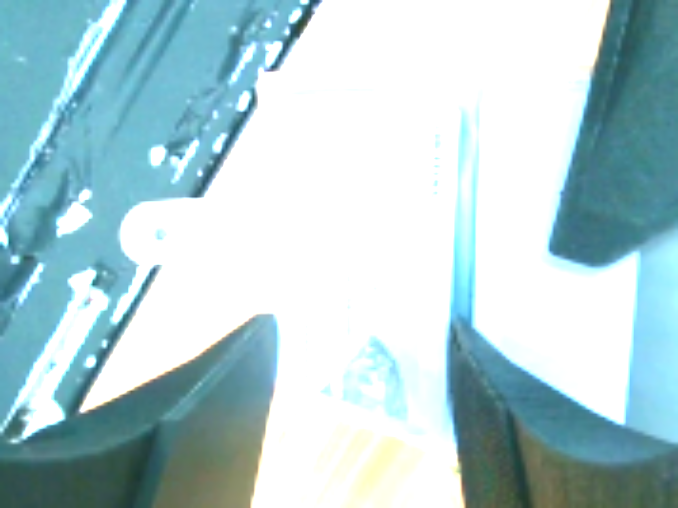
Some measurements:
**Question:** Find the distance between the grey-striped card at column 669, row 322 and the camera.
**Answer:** Around 11.4 centimeters

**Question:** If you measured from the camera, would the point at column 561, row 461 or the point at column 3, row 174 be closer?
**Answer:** The point at column 561, row 461

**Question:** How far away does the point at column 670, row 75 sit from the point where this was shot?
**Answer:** Around 10.2 centimeters

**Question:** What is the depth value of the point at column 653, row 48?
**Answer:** Around 10.2 centimeters

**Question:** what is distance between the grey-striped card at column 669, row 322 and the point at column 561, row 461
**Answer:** Around 8.1 centimeters

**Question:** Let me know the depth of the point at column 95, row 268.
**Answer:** Around 25.3 centimeters

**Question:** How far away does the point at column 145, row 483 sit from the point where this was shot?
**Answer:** Around 6.9 centimeters

